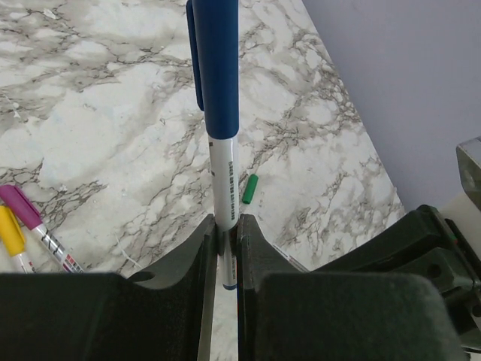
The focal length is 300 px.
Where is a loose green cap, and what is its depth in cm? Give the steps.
Position in the image: (249, 188)
Opposite edges: (245, 203), (255, 173)
Size in the image = √((255 - 245)² + (203 - 173)²) = 32 px
True size ≈ 4.4 cm
Depth = focal length × true size / size in the image = 300 × 4.4 / 32 = 41.2 cm
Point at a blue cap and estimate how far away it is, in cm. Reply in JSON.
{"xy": [216, 68], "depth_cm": 8.1}
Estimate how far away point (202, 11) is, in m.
0.071
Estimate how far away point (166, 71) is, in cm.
36.8
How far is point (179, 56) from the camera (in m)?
0.386
